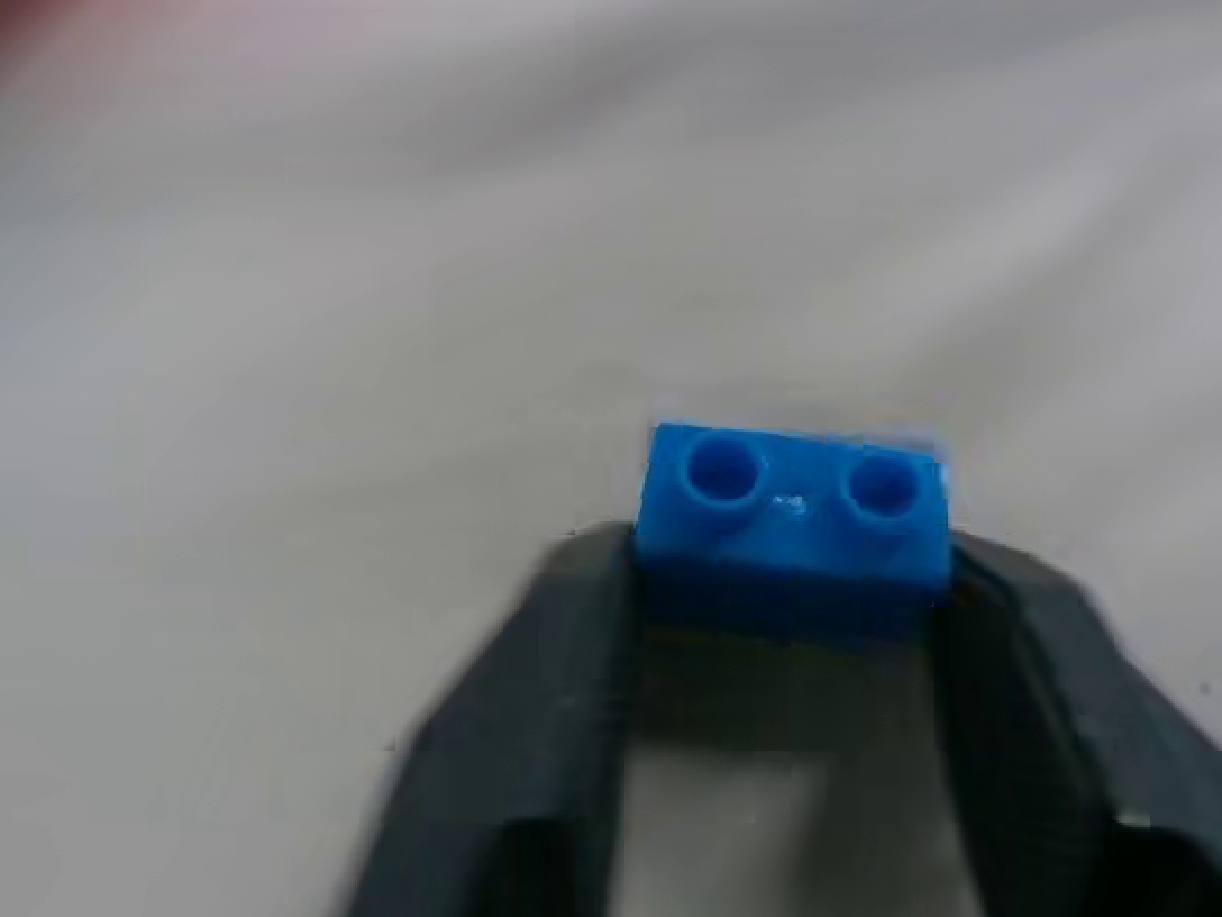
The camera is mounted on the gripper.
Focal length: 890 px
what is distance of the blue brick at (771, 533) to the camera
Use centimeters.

9.1

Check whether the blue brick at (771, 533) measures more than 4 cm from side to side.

No.

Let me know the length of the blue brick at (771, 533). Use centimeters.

3.2

